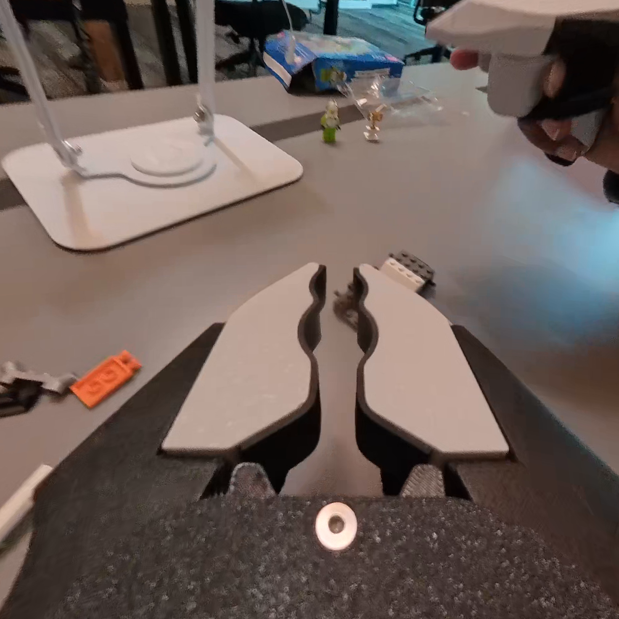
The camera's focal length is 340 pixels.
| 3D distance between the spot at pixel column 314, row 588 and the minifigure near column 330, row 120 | 428 mm |
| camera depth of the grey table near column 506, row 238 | 308 mm |
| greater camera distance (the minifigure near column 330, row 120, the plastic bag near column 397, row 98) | the plastic bag |
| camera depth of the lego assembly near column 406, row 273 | 246 mm |
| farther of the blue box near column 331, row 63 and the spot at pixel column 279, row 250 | the blue box near column 331, row 63 |
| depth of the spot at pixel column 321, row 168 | 363 mm |
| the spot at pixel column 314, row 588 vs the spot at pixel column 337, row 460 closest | the spot at pixel column 314, row 588 |
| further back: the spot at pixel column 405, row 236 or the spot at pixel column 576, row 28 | the spot at pixel column 405, row 236 |
